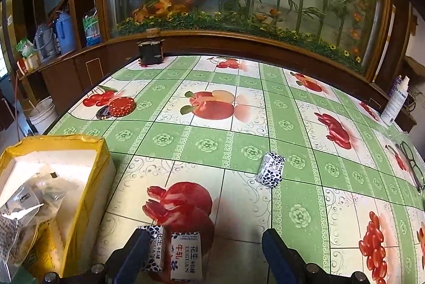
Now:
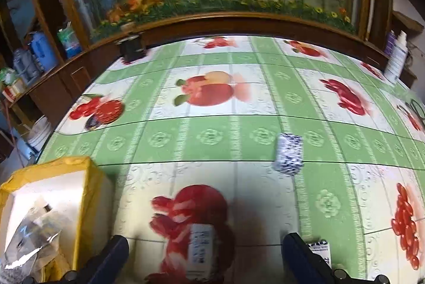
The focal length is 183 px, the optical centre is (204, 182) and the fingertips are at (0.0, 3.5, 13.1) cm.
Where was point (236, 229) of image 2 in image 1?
[216, 223]
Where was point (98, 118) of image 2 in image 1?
[110, 110]
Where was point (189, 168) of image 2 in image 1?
[184, 168]
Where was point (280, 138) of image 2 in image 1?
[266, 155]
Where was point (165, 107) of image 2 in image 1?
[172, 113]
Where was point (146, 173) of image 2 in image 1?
[146, 165]
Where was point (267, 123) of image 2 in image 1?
[258, 143]
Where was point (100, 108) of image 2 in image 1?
[113, 102]
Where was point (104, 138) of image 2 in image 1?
[113, 129]
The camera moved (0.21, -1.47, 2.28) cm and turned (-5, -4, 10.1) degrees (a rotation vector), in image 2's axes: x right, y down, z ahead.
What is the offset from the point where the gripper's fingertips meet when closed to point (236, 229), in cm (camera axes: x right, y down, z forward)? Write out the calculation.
Same point in image 1: (216, 223)
Lens distortion: small
Corrected for the turn = (216, 223) rotated by (5, 4, -10.1) degrees = (234, 203)
Shift in y = 203 − 229 = -26 px
Pixels from centre = 203 − 182 = 21 px
Depth = (focal length × move down − pixels from centre × move ahead) ÷ shift = (183 × (-1.47) − 21 × 2.28) ÷ (-26) = (-269.01 − 47.88) ÷ (-26) = -316.89 ÷ (-26) = 12.2 cm
Right of the camera = (x − centre x) × depth ÷ focal length = (236 − 204) × 12.2 ÷ 183 = 2.1 cm
Down from the camera = (y − centre y) × depth ÷ focal length = (229 − 182) × 12.2 ÷ 183 = 3.1 cm
From the fingertips = (right, down, depth) − fingertips = (2.1, 3.1, 12.2) − (0.0, 3.5, 13.1) = (2.1, -0.4, -0.9) cm
Would closing now pinch that exact spot? maybe
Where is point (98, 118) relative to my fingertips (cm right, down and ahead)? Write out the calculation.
Same point in image 1: (110, 110)
Lens distortion: too large to triangulate
Depth ≈ 19.3 cm
Right of the camera ≈ -13.5 cm
Down from the camera ≈ -8.1 cm
From the fingertips = (right, down, depth) − fingertips = (-13.5, -8.1, 19.3) − (0.0, 3.5, 13.1) = (-13.5, -11.6, 6.2) cm
Would closing now pinch that exact spot? no
